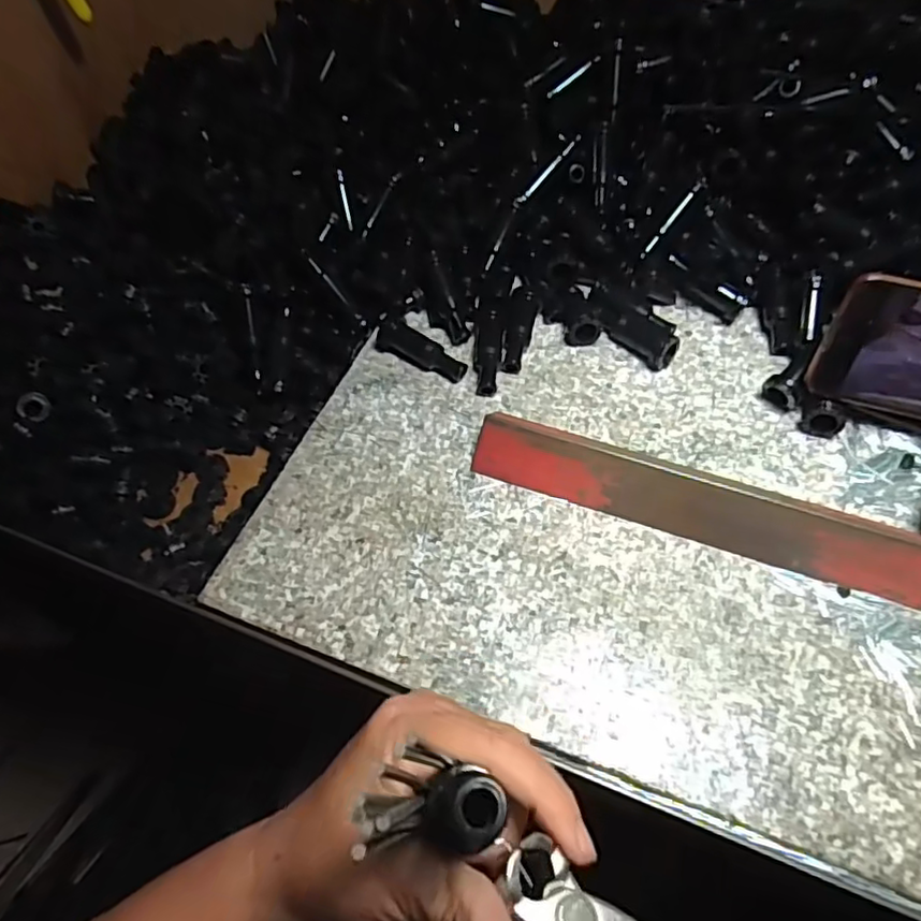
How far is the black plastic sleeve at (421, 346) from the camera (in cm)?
45.4
